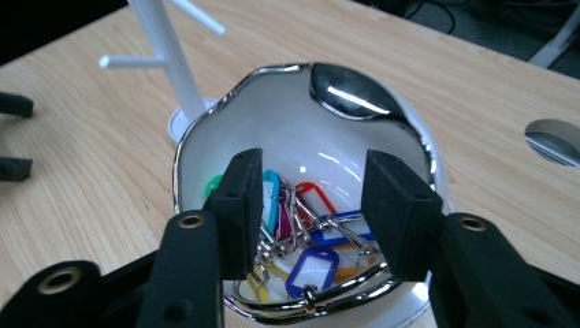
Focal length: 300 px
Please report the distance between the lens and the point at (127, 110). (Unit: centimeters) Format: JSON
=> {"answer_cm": 31.1}
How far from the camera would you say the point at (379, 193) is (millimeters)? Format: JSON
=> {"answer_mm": 91}
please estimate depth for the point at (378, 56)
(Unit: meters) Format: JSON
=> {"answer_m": 0.322}
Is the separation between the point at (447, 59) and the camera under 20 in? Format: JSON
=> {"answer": true}
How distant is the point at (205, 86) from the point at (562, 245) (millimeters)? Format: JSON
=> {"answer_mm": 328}
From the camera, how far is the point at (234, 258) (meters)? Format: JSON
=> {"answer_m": 0.078}
